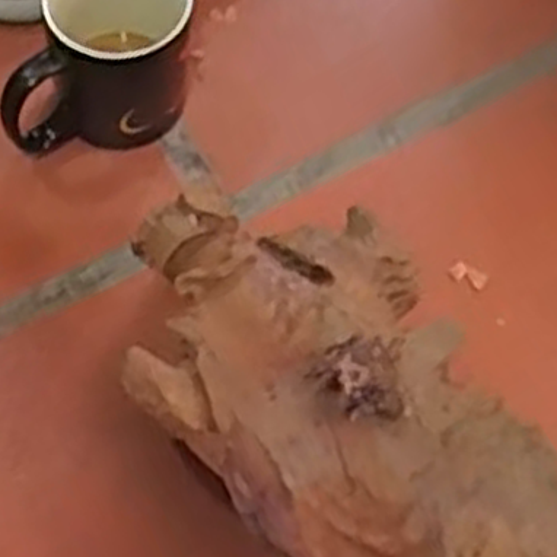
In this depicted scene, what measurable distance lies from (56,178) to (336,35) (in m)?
0.223

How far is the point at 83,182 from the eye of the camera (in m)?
0.639

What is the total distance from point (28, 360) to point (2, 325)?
2.7 cm

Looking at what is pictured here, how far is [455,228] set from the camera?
2.130ft

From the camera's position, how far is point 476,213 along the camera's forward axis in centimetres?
65.6

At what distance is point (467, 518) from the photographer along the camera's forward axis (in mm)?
497

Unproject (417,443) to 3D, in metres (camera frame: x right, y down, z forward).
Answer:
(0.060, 0.072, 0.510)

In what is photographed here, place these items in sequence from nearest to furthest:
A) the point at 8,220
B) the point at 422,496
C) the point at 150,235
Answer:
the point at 422,496 → the point at 150,235 → the point at 8,220

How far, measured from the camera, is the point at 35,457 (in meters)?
0.573

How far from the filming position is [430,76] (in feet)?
2.531

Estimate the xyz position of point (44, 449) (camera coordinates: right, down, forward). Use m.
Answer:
(-0.121, 0.089, 0.575)

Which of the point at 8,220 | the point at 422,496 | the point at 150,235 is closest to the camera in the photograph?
the point at 422,496

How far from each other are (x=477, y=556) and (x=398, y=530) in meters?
0.034

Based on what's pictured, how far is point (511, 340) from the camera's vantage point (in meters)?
0.630

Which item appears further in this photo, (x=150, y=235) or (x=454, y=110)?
(x=454, y=110)

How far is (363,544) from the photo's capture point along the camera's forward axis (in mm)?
490

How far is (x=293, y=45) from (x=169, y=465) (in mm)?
303

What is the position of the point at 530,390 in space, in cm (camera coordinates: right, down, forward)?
(13.2, 5.9, 62.2)

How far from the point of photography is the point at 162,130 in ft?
2.111

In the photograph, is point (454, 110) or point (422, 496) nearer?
point (422, 496)

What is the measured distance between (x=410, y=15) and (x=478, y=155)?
14.2 centimetres

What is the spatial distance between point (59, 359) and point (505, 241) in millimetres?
259

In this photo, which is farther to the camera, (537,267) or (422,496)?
(537,267)
